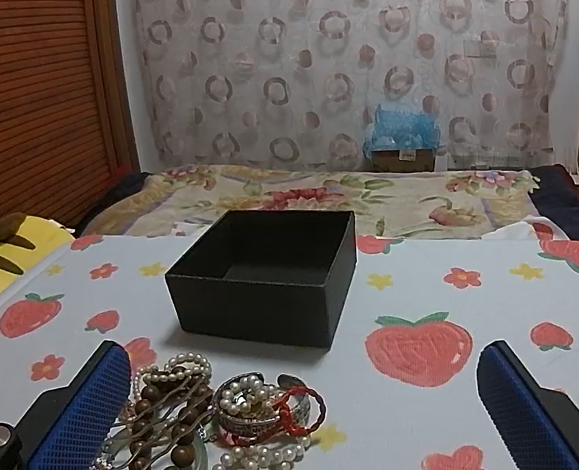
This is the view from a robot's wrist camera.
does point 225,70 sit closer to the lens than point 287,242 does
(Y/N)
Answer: N
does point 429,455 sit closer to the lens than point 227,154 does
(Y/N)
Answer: Y
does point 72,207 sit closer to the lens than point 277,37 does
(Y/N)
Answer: Y
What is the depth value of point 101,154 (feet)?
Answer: roughly 4.5 feet
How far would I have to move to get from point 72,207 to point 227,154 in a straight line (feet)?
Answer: roughly 4.1 feet
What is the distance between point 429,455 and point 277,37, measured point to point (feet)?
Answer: roughly 7.1 feet
